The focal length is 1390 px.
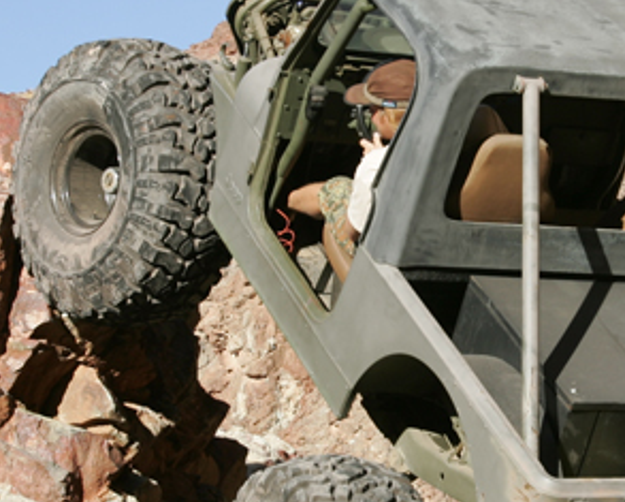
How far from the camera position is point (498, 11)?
15.1 feet

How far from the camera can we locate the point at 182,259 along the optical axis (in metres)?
5.90

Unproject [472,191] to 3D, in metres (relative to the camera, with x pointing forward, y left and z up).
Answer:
(4.37, -0.50, 0.18)

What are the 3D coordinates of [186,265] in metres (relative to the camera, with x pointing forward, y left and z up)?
(5.95, 0.54, -0.06)

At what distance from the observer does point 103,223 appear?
6.22 m

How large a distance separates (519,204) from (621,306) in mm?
461

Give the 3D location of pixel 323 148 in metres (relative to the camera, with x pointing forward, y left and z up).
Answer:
(5.71, -0.04, 0.41)

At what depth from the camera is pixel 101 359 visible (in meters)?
7.16

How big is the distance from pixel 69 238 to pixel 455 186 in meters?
2.45

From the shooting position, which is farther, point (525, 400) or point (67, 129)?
point (67, 129)

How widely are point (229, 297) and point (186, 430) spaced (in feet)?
32.1

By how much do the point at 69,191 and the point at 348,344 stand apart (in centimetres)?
237

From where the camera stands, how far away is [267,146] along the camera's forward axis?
210 inches

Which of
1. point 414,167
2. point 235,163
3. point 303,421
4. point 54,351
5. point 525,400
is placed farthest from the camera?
point 303,421

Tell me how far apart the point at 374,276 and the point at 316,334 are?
0.49m

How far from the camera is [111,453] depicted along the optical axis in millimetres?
6709

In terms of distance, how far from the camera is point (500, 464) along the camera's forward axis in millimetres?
3633

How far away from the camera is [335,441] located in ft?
52.2

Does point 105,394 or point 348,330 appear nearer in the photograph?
point 348,330

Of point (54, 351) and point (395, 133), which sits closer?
point (395, 133)

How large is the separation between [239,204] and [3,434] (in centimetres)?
178

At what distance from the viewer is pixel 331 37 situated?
517 centimetres

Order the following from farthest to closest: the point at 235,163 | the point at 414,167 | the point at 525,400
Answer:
the point at 235,163, the point at 414,167, the point at 525,400
